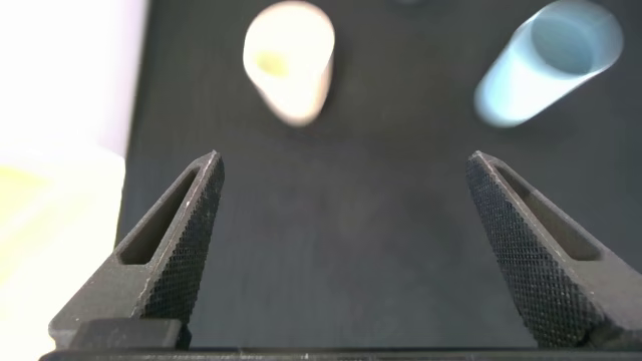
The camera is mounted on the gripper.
Query: Tell me the distance from the viewpoint to the beige cup at (289, 60). Write numbers in words.
Result: twelve inches
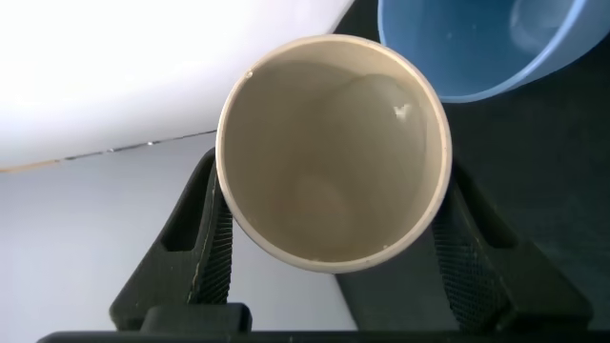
Query: Tell me the distance from the viewpoint to the beige cup at (333, 151). Write numbers in words.
Result: six inches
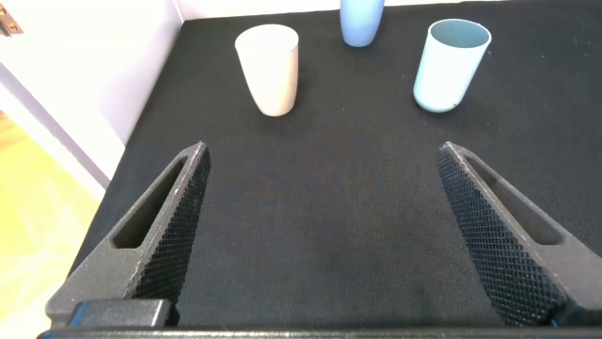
Query: Tell me the distance from the viewpoint to the beige cup at (268, 69). Write numbers in words.
Result: fourteen inches
